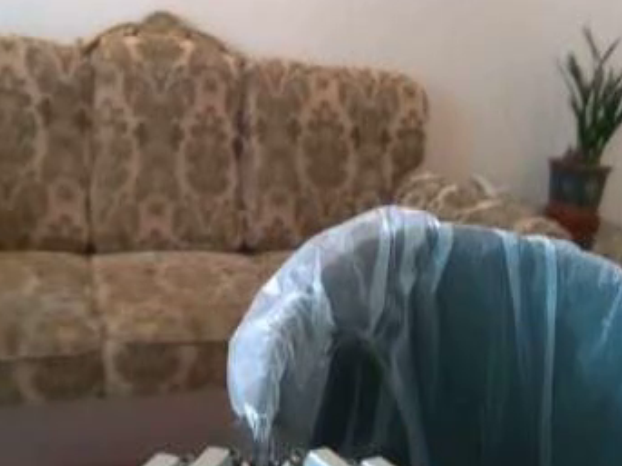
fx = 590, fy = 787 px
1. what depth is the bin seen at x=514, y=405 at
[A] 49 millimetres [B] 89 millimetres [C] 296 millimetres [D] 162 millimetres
[C] 296 millimetres
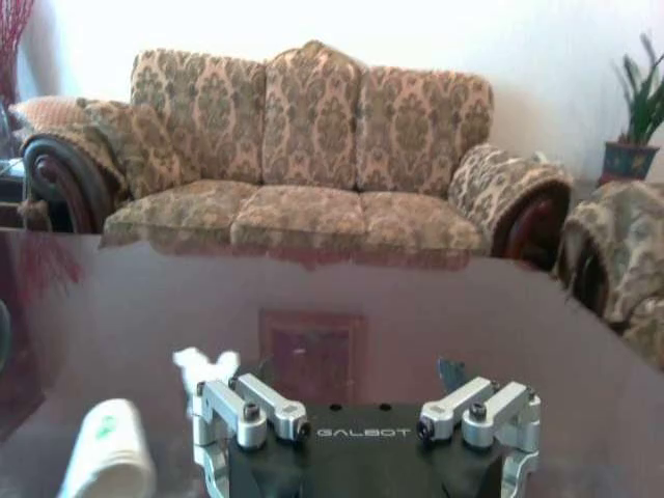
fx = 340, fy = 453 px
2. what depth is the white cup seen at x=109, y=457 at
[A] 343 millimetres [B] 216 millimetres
[A] 343 millimetres
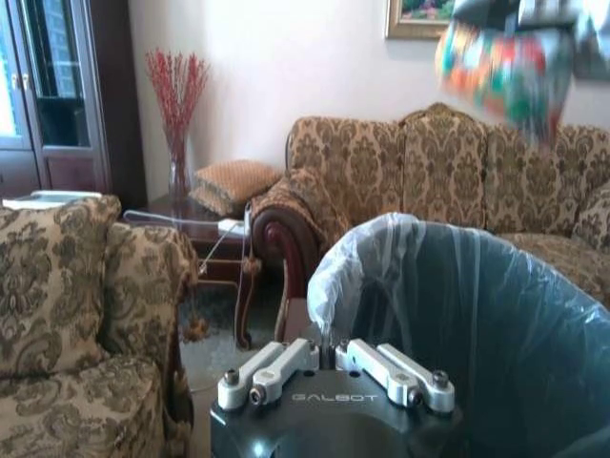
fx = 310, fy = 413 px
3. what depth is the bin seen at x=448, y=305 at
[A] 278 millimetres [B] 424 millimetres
[A] 278 millimetres
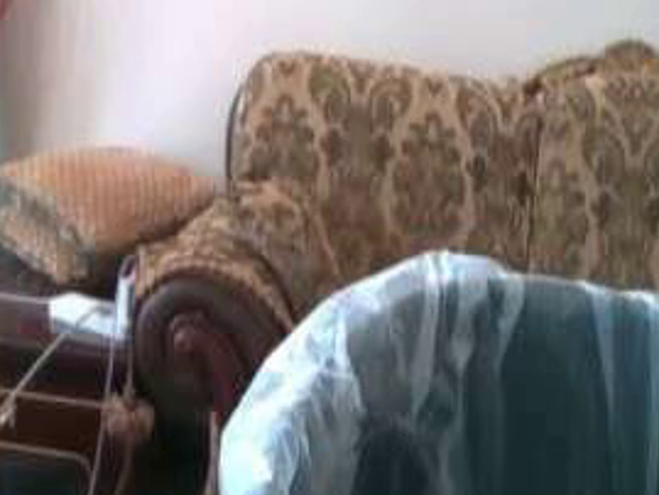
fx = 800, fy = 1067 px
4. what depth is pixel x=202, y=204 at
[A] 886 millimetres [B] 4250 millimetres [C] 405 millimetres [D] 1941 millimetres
[D] 1941 millimetres
